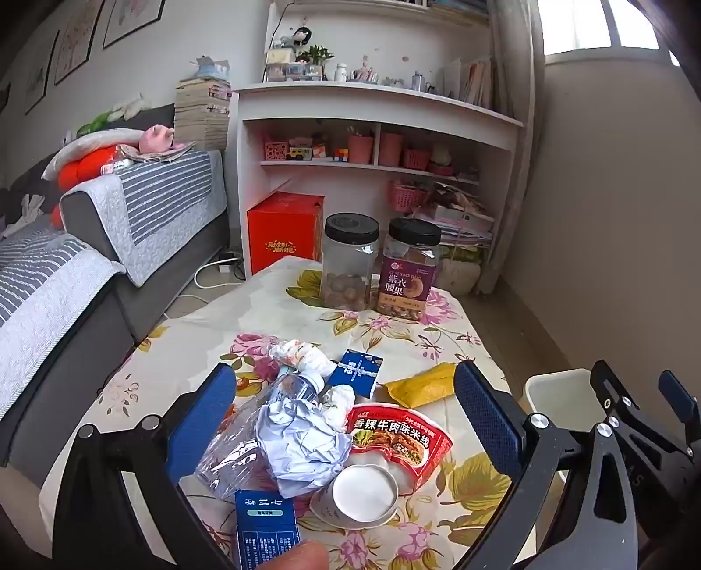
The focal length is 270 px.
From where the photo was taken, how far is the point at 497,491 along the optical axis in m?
0.215

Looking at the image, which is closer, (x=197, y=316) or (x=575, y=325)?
(x=197, y=316)

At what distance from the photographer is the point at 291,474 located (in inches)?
7.43

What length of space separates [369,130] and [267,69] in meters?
0.525

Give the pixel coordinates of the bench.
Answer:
(246, 316)

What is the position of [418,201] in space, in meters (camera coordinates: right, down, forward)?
(0.321, -0.389, 1.111)

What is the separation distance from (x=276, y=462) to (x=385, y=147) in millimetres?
1139

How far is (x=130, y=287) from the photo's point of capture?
58.9cm

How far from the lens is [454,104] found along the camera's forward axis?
651 millimetres

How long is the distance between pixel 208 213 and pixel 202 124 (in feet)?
1.270

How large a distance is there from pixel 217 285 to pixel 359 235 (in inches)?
31.83

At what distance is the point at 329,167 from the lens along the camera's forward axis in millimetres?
1205

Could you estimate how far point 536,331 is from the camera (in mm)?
802

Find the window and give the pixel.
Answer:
(600,26)

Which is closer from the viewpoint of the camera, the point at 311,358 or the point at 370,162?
the point at 311,358

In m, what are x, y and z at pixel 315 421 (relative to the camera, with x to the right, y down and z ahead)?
(-0.026, 0.113, 0.212)

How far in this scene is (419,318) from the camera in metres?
0.494

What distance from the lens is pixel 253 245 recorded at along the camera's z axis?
101.3cm
